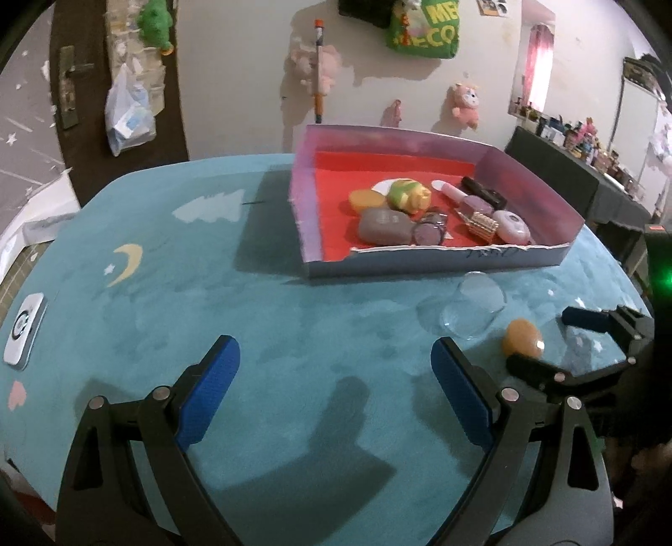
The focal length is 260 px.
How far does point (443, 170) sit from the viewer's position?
0.358 m

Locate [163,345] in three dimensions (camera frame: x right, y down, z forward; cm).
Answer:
(-12.1, 5.5, 15.0)

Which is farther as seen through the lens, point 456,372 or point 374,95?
point 374,95

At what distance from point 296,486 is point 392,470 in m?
0.051

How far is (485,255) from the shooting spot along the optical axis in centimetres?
18.8

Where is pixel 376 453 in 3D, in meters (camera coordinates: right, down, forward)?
(0.023, 0.100, 0.113)

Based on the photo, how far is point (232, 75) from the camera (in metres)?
0.889

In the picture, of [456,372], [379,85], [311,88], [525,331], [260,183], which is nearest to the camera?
[456,372]

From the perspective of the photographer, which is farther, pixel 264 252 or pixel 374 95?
pixel 374 95

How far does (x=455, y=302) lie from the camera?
0.190 meters

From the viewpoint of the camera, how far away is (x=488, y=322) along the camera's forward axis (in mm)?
160

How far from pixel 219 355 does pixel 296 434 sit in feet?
0.219

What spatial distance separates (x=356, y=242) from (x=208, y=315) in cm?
14.0

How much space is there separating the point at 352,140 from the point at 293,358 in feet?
0.975

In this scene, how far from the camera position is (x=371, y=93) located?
101.2 cm

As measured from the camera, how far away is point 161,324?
16.2 centimetres

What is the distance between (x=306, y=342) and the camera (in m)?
0.164

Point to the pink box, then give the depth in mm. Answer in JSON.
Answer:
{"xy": [437, 263], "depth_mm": 195}

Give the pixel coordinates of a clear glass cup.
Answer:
[473, 307]
